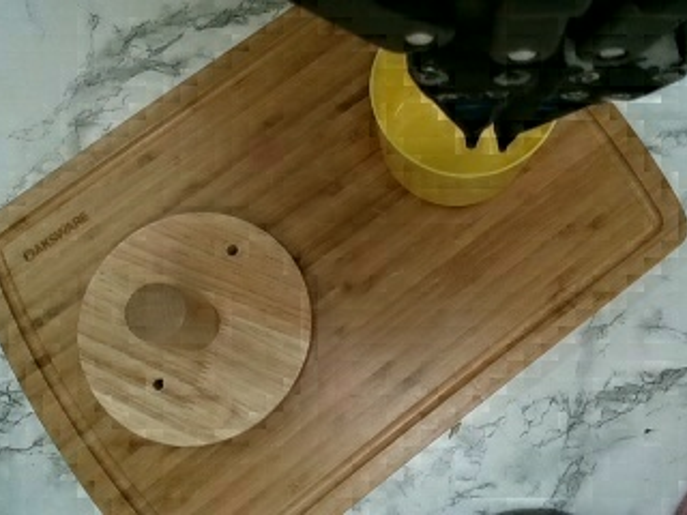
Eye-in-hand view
Is there a wooden cutting board in view? Yes or no? yes
